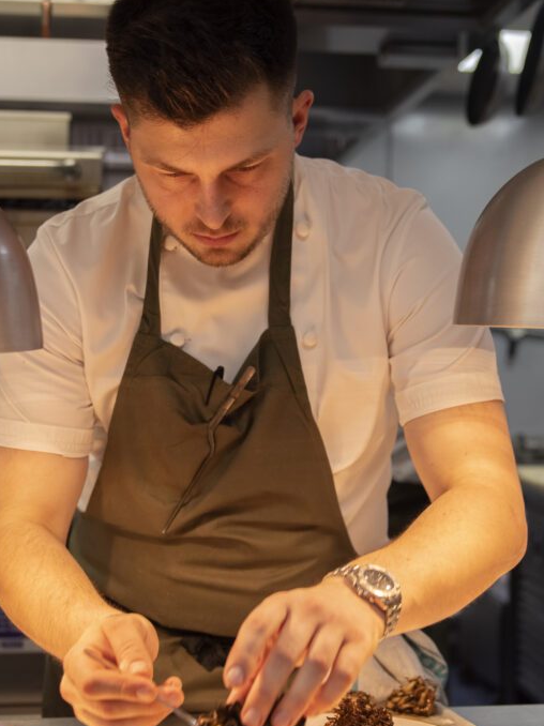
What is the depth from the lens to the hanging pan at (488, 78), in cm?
293.0
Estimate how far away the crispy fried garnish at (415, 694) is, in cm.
157.1
